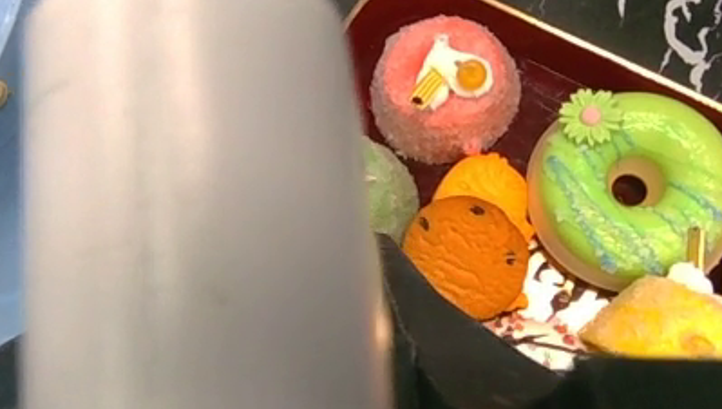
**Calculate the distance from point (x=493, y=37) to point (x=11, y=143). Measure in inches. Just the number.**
8.3

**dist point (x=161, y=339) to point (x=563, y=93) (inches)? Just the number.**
9.9

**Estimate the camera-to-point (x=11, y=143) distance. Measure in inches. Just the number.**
13.3

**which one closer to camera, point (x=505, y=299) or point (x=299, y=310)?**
point (x=299, y=310)

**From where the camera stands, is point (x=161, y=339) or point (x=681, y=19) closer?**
point (x=161, y=339)

